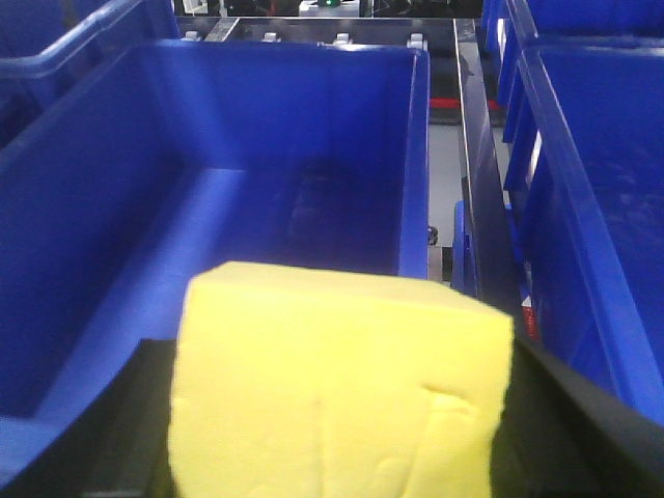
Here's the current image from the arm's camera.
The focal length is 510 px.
Q1. Give me the range from the camera to the open blue bin at (301,157).
A. 65.7 cm B. 18.6 cm C. 34.9 cm D. 123.7 cm
A1. A.

Q2. Of the two, the yellow foam block at (342,384) and the surface at (518,251), which is closest to the camera?
A. the yellow foam block at (342,384) B. the surface at (518,251)
A2. A.

Q3. The surface at (136,332) closer than the surface at (661,389)?
A. Yes B. No
A3. B.

Q4. Report the point-to-point distance between the yellow foam block at (342,384) and the open blue bin at (301,157).
A. 30.4 cm B. 59.4 cm C. 15.6 cm D. 116.0 cm
A4. B.

Q5. Figure out whether the surface at (337,387) or the surface at (112,197) is nearer the camera.
A. the surface at (112,197) B. the surface at (337,387)
A5. B.

Q6. What's the spatial distance between the surface at (282,163) and the surface at (136,332)?
A. 17.9 cm B. 7.2 cm C. 11.3 cm D. 28.4 cm
A6. D.

Q7. What's the range from the camera to the surface at (518,165)?
A. 16.7 cm B. 37.0 cm C. 55.0 cm D. 24.9 cm
A7. C.

Q8. Let me know the depth of the surface at (282,163).
A. 66.7 cm B. 41.8 cm
A8. A.

